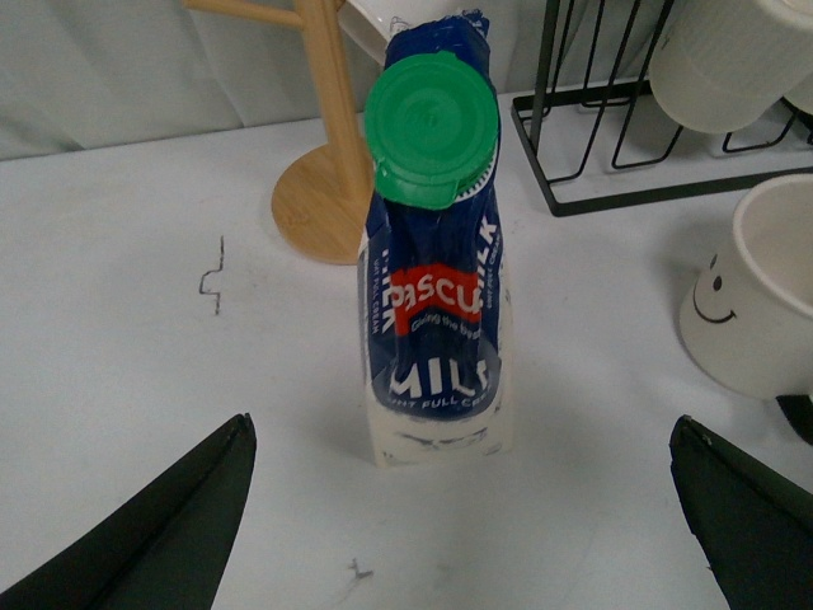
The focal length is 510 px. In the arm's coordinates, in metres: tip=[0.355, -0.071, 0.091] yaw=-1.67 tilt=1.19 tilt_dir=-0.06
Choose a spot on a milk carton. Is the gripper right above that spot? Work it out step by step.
Milk carton: pixel (437, 294)
Where the gripper would land: (442, 583)
Gap right in the image ≈ -0.002 m
Gap up in the image ≈ 0.040 m
Image right, in the arm's axes = (cos(yaw), sin(yaw)) = (cos(-1.67), sin(-1.67)) = (-0.099, -0.995)
Image up, in the arm's axes = (-sin(yaw), cos(yaw)) = (0.995, -0.099)
Move = gap right · image right + gap up · image up = -0.002 · (-0.099, -0.995) + 0.040 · (0.995, -0.099) = (0.040, -0.002) m
Target = tip + move = (0.355, -0.071) + (0.040, -0.002) = (0.395, -0.073) m
Distance to move = √(0.040² + (-0.002)²) = 0.040 m
Lined up (within 0.02 m)? 0.040 ≥ 0.02, so no
